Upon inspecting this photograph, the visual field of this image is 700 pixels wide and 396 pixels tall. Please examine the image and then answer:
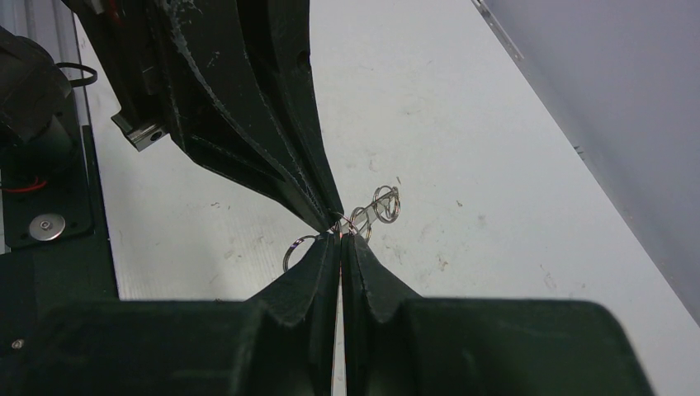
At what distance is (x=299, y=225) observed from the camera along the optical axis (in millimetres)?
425

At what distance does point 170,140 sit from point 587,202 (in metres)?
0.623

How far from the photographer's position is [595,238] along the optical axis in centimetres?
54.3

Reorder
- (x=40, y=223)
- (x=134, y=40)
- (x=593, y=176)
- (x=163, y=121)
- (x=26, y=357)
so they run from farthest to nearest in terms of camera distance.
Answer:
1. (x=593, y=176)
2. (x=40, y=223)
3. (x=163, y=121)
4. (x=134, y=40)
5. (x=26, y=357)

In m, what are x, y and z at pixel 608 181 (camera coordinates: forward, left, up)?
(0.618, -0.456, 0.029)

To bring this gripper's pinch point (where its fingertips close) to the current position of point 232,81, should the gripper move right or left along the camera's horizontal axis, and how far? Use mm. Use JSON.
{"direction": "left", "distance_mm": 35}

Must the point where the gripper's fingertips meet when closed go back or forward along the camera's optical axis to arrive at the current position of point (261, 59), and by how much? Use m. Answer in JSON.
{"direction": "back", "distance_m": 0.019}

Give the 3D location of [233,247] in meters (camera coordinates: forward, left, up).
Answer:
(0.393, 0.125, -0.055)

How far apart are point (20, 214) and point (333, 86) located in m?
0.402

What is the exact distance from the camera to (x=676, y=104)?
519 millimetres

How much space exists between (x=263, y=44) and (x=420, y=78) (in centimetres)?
51.8

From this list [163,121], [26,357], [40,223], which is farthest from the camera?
[40,223]

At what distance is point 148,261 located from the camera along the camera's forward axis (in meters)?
0.364

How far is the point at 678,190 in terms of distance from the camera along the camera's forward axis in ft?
1.790

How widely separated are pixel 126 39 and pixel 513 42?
795 millimetres

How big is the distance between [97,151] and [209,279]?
19.7 centimetres

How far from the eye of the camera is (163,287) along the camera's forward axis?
0.357 meters

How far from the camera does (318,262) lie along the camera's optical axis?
0.354ft

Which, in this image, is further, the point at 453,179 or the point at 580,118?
the point at 580,118

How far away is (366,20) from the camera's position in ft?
2.065

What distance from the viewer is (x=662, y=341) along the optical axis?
490mm

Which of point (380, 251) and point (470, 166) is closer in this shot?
point (380, 251)

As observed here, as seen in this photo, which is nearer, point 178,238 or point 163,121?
point 163,121

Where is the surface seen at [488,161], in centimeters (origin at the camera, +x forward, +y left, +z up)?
(55.4, -21.8, 5.6)

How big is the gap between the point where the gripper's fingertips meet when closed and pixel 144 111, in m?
0.101

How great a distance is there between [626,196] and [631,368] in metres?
0.732

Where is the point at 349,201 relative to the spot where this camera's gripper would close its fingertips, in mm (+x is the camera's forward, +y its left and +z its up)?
(308, -6, 13)
